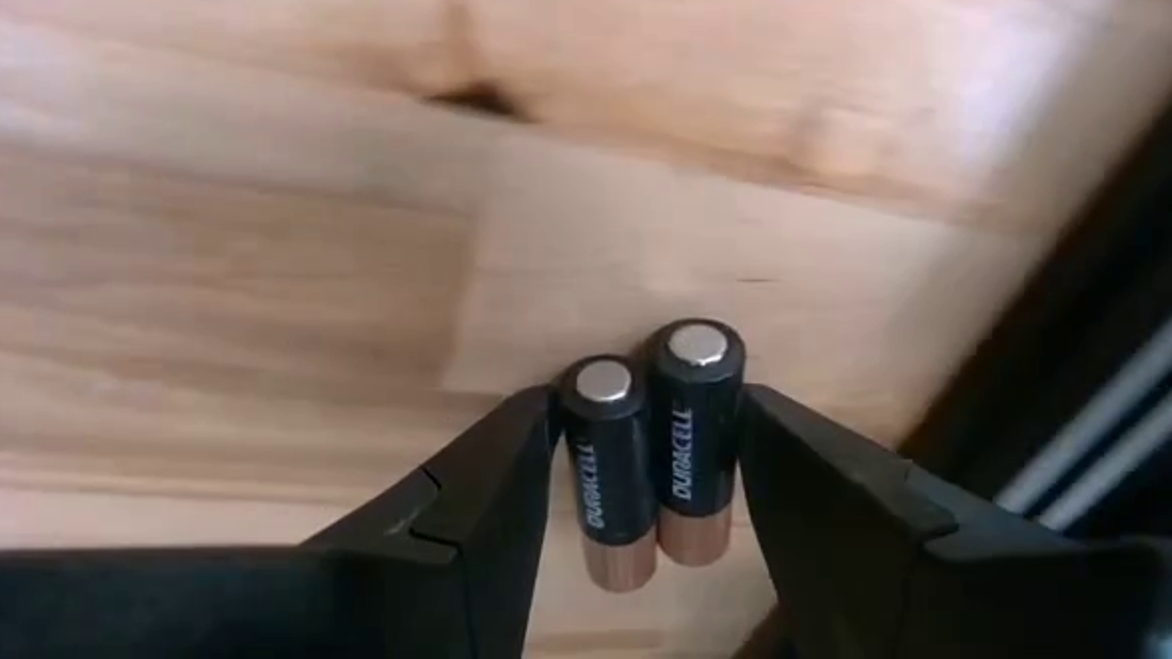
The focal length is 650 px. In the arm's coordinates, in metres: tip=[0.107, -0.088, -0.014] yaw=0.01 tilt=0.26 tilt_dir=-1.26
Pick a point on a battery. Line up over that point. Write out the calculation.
Battery: at (601, 398)
Going straight down, the gripper lands at: (649, 413)
Offset right in the picture ≈ -0.009 m
Offset up in the picture ≈ 0.010 m
Picture right, in the arm's axes = (cos(yaw), sin(yaw)) = (cos(0.01), sin(0.01)) = (1.000, 0.010)
Picture up, in the arm's axes = (-sin(yaw), cos(yaw)) = (-0.010, 1.000)
Move = offset right × picture right + offset up × picture up = -0.009 × (1.000, 0.010) + 0.010 × (-0.010, 1.000) = (-0.009, 0.010) m
New position = tip + move = (0.107, -0.088) + (-0.009, 0.010) = (0.098, -0.078) m
Distance to move = √((-0.009)² + 0.010²) = 0.013 m
Already lined up (within 0.02 m)? 0.013 < 0.02, so yes
